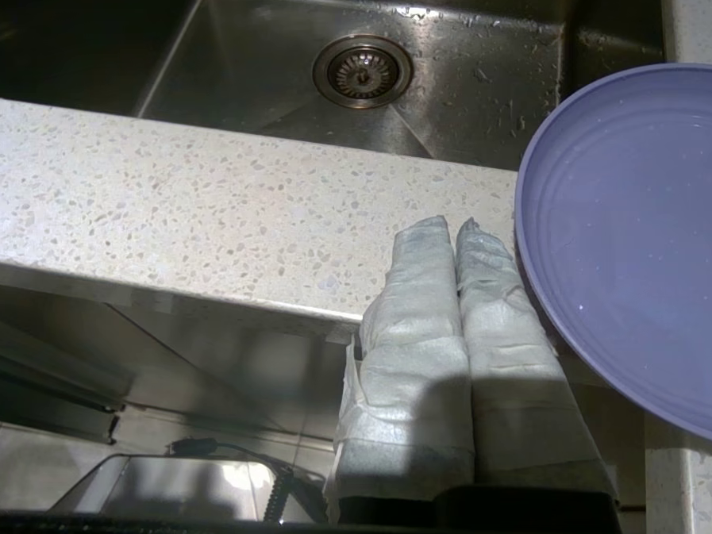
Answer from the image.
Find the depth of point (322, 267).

250 millimeters

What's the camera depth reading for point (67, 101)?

488 millimeters

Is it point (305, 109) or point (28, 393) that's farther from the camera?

Point (28, 393)

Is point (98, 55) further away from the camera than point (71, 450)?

No

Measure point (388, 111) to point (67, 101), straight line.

312 millimeters

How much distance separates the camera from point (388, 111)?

575 millimeters

